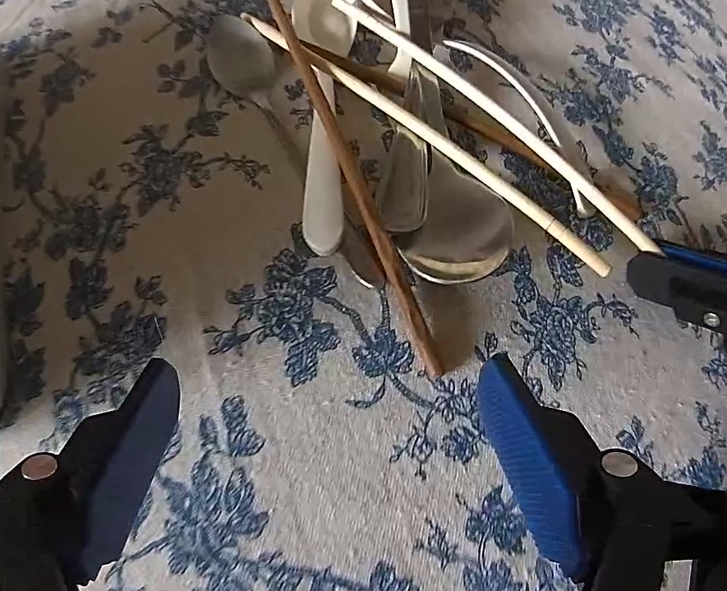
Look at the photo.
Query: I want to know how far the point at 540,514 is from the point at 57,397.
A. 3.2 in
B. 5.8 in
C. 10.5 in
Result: B
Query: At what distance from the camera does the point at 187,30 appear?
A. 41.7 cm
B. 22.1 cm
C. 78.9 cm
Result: B
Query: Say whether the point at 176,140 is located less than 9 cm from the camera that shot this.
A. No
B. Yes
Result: A
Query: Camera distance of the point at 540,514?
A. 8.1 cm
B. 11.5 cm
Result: A
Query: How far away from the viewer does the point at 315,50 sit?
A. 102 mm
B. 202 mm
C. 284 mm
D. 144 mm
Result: B
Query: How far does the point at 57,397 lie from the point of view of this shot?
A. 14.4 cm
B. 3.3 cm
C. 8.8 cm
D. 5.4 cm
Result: A
